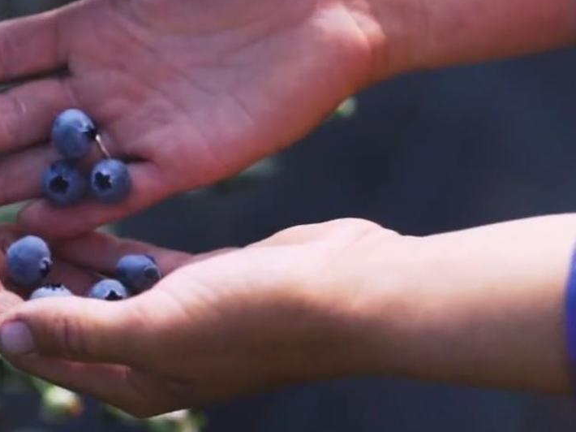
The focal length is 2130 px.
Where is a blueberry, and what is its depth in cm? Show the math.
Pixel: (28, 261)
Edges: (26, 287), (31, 235)
Apparent span = √((31 - 26)² + (287 - 235)²) = 52 px
Actual span ≈ 1.7 cm
Distance from the camera = focal length · actual span / apparent span = 2130 · 1.7 / 52 = 69.6 cm
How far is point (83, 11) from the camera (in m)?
0.79
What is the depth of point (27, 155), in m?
0.77
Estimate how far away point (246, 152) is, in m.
0.76
